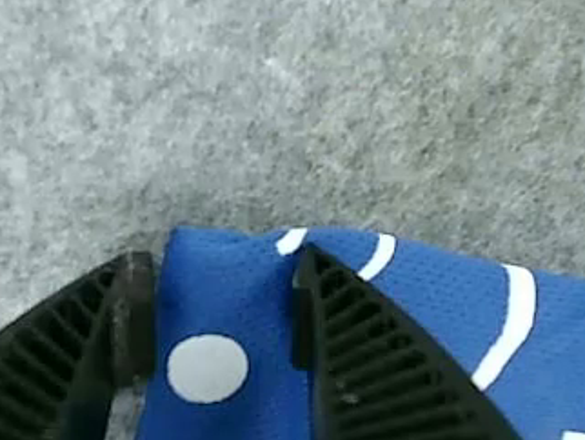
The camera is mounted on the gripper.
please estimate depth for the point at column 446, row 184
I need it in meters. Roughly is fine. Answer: Estimated at 0.14 meters.
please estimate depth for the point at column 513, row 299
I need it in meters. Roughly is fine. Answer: Estimated at 0.14 meters.
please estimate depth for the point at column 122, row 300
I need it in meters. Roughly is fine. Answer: Estimated at 0.11 meters.
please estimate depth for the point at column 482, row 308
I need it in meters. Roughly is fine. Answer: Estimated at 0.14 meters.
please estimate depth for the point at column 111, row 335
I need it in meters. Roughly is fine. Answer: Estimated at 0.11 meters.
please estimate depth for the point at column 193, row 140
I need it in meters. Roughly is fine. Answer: Estimated at 0.12 meters.
